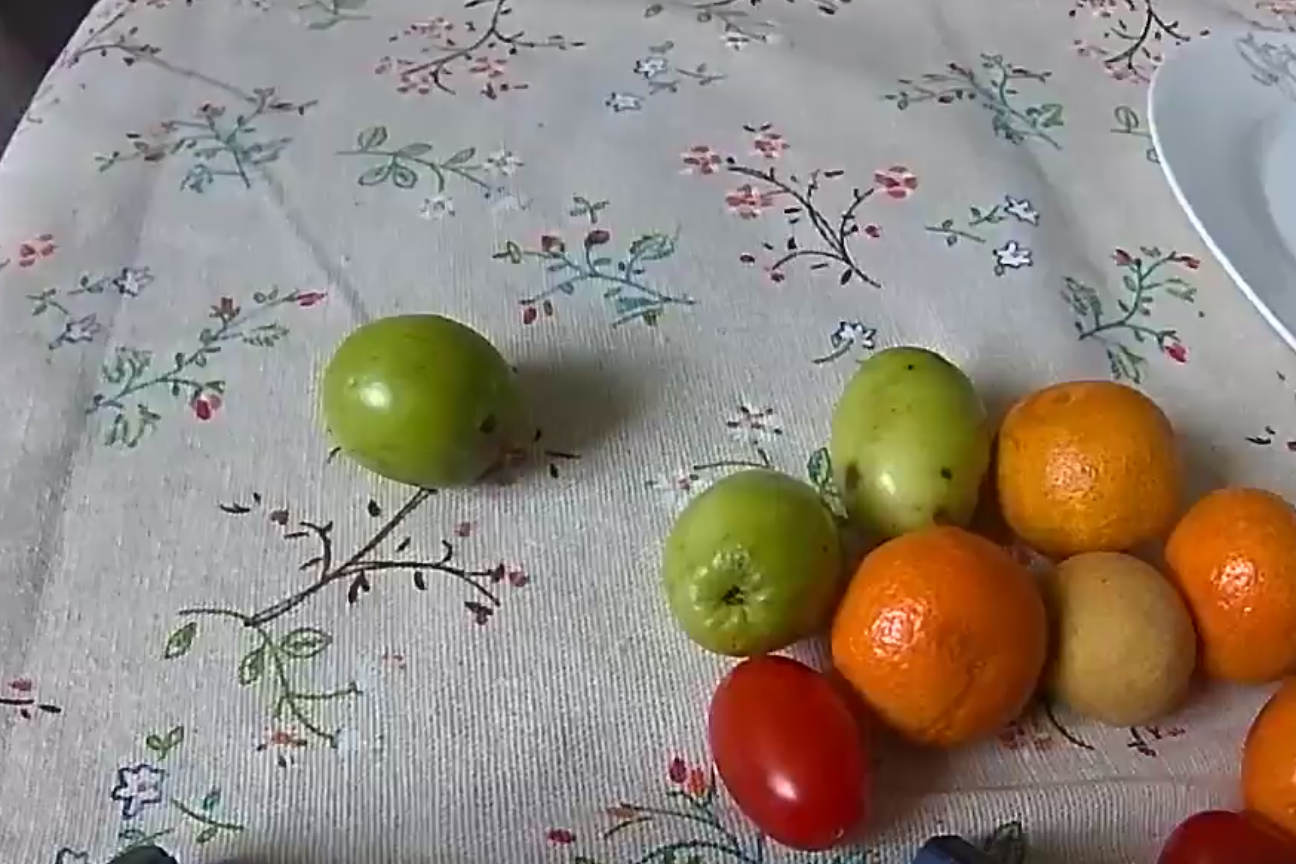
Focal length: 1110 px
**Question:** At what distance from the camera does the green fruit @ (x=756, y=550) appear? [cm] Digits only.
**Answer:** 15.1

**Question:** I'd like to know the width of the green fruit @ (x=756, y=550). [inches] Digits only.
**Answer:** 1.0

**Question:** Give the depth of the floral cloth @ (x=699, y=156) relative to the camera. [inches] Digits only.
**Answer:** 9.7

